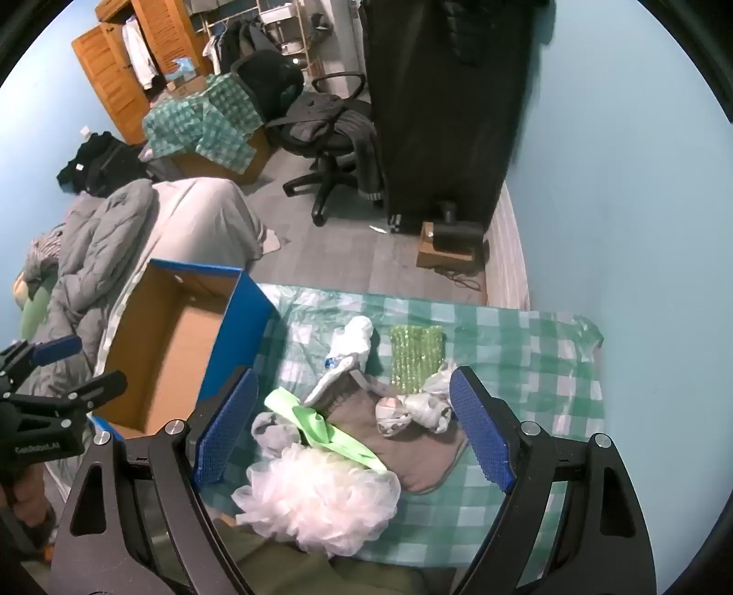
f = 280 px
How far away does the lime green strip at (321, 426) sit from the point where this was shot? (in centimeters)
27.4 centimeters
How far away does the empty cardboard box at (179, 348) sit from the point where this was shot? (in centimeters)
43.4 centimeters
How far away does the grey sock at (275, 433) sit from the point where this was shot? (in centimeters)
28.5 centimeters
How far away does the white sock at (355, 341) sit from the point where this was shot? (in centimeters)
36.0 centimeters
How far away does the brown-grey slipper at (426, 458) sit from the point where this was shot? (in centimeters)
29.1 centimeters
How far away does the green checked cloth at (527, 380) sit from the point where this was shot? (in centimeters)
33.3 centimeters
